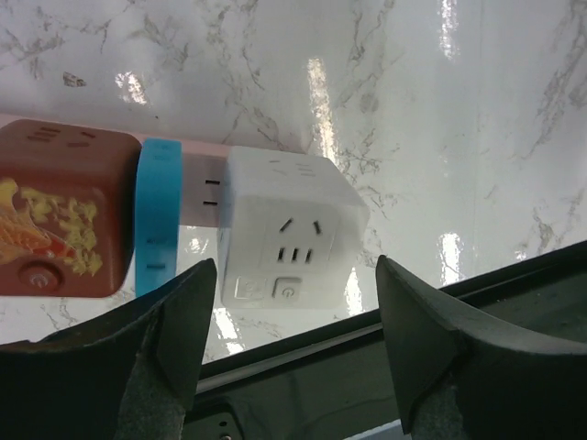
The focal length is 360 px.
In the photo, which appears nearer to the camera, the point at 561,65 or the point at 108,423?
the point at 108,423

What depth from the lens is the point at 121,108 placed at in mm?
195

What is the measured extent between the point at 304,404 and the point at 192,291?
26.0cm

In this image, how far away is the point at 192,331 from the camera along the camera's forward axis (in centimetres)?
11.7

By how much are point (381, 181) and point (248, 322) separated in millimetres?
146

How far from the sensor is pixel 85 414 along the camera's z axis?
0.063 meters

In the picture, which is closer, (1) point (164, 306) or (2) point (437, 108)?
(1) point (164, 306)

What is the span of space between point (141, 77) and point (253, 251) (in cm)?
11.9

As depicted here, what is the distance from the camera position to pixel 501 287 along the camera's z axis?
0.333m

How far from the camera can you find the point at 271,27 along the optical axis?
19.5cm

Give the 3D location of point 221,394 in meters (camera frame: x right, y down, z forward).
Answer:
(-0.066, 0.147, 0.303)

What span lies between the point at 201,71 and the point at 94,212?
0.107 metres

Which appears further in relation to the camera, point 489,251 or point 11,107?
point 489,251

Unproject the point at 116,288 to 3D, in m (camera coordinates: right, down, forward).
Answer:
(-0.073, 0.027, 0.142)

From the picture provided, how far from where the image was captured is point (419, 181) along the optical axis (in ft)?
0.849

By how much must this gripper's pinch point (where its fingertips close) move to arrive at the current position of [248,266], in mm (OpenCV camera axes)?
(-19, 0, -1)

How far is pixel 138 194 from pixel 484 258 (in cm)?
28.4

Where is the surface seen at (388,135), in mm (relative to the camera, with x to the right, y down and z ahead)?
(59, -57, 238)

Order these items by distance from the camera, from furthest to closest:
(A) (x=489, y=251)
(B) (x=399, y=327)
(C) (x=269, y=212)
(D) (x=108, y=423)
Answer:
(A) (x=489, y=251), (C) (x=269, y=212), (B) (x=399, y=327), (D) (x=108, y=423)

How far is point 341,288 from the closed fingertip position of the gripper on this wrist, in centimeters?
3.2

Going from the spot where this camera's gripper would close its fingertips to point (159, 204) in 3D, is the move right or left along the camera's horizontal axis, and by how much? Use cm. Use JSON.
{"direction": "left", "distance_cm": 5.0}

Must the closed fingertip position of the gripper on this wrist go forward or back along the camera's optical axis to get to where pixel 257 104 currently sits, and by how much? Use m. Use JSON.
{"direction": "forward", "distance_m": 0.061}

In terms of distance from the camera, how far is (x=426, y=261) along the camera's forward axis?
0.962 feet

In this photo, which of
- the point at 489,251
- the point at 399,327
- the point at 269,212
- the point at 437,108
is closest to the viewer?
the point at 399,327

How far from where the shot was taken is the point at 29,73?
0.586 ft

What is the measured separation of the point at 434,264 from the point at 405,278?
0.195 meters

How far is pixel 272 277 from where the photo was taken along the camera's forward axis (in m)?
0.154
